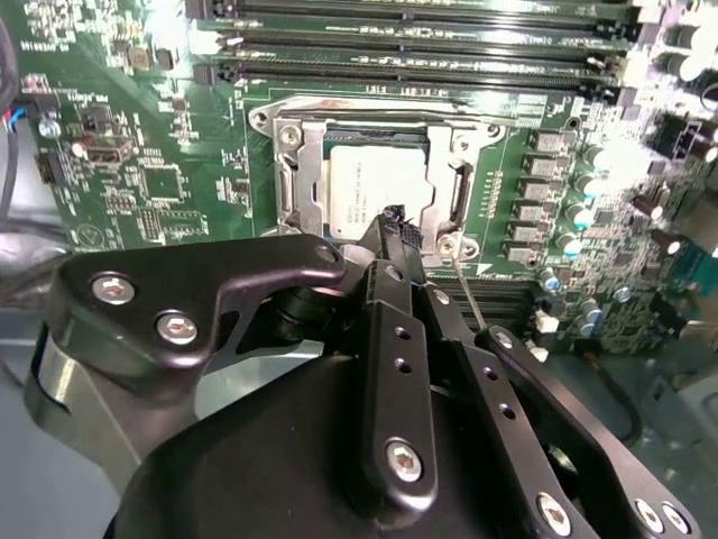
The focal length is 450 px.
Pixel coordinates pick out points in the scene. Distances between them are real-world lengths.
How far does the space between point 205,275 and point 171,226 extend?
0.443 ft

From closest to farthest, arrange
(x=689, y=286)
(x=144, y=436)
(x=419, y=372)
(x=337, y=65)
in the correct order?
(x=144, y=436) < (x=419, y=372) < (x=337, y=65) < (x=689, y=286)

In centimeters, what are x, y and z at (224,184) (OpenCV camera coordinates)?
(-5.8, -3.6, 19.4)

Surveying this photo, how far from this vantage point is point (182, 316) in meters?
0.073

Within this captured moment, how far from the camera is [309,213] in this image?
19.3 centimetres

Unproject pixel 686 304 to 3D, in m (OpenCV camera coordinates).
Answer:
(0.158, 0.018, 0.211)

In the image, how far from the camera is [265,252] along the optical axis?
0.101 metres

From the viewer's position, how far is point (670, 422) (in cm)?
19.2

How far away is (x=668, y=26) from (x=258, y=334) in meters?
0.179

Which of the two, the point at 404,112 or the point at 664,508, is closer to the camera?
the point at 664,508

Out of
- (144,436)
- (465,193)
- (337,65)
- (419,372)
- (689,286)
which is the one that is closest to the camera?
(144,436)

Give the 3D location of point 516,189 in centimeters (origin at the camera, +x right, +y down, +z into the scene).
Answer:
(6.9, -3.4, 19.3)

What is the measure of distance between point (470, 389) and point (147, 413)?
59mm

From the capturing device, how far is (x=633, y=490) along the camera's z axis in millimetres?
82

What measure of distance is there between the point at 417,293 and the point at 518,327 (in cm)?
12.1

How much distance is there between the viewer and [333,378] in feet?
0.271

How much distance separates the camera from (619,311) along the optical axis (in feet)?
0.750

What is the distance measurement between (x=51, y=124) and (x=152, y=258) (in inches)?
5.60

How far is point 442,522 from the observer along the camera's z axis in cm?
6.5

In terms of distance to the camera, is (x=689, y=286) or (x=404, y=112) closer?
(x=404, y=112)

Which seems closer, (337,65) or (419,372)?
(419,372)

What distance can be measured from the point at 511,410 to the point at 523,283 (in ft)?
0.468

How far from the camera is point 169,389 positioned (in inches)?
2.68
